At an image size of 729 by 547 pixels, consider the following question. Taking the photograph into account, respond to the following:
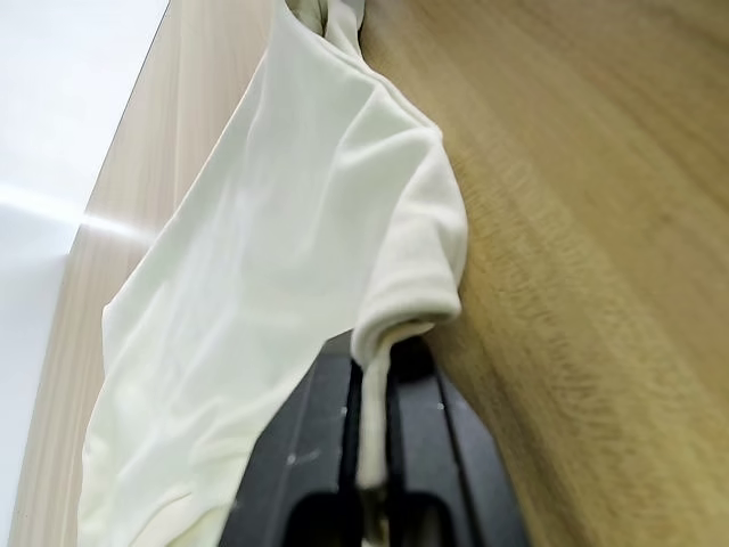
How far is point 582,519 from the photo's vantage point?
74 millimetres

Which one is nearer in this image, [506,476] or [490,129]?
[506,476]

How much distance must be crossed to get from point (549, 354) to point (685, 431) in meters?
0.028

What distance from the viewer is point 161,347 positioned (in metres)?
0.234

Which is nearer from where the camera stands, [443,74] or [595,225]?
[595,225]

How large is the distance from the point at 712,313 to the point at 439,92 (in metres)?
0.103

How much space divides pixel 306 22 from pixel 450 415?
18.5cm

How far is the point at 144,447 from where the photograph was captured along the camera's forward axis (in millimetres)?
203

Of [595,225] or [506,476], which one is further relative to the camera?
[595,225]

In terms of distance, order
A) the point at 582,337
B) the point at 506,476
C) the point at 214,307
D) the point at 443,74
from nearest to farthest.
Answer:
the point at 506,476
the point at 582,337
the point at 443,74
the point at 214,307

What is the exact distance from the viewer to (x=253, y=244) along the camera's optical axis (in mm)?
183

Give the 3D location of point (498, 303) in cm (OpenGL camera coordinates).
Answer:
(3.3, -0.2, -9.0)

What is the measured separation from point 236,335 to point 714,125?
18.1 cm

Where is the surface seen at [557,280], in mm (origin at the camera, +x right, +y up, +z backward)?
(45, 4, -83)

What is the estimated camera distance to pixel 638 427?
0.236 feet

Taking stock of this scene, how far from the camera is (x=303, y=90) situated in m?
0.162

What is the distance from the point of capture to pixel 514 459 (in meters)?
0.081

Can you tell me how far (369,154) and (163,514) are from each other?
0.191m

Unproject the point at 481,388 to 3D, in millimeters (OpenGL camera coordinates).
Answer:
(28, -23, -89)

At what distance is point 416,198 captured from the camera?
85mm

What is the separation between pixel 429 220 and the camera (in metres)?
0.080

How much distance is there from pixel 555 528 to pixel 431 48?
0.523 ft

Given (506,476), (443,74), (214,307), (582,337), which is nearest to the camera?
(506,476)
